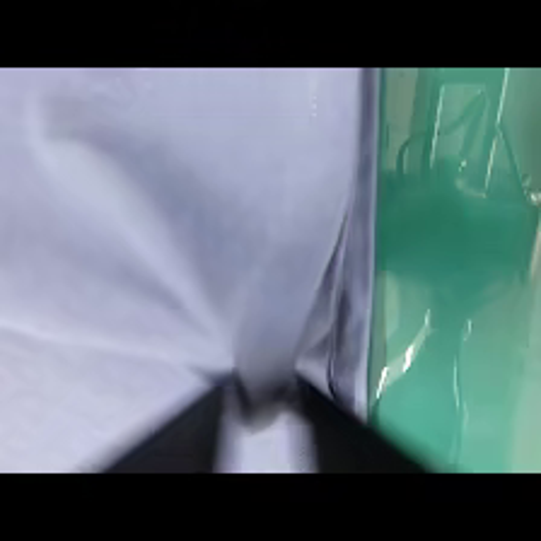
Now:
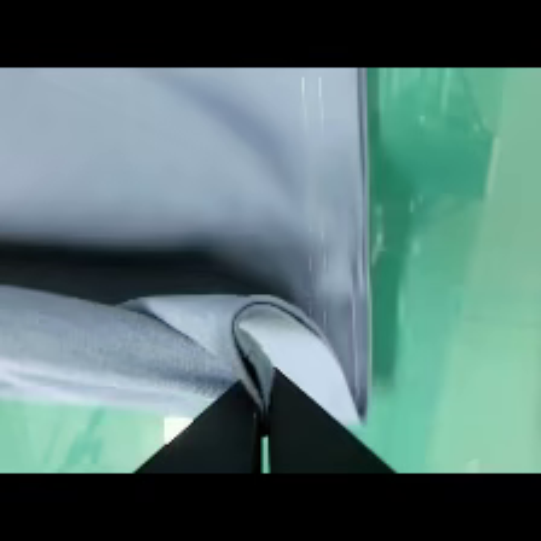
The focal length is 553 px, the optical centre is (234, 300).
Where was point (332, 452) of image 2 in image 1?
on the gripper
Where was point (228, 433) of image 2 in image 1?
on the gripper
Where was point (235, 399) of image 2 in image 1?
on the gripper
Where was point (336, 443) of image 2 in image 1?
on the gripper
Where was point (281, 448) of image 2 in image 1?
on the gripper
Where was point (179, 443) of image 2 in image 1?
on the gripper
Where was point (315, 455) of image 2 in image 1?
on the gripper
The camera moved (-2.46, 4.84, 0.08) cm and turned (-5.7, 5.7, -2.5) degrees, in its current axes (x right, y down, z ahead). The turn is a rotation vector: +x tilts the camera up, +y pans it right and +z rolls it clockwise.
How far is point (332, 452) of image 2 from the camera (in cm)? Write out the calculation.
In image 1: it moves with the camera, so can't triangulate
Depth by eye ≈ 10.9 cm
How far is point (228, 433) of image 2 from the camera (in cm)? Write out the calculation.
In image 1: it moves with the camera, so can't triangulate
Depth by eye ≈ 12.0 cm
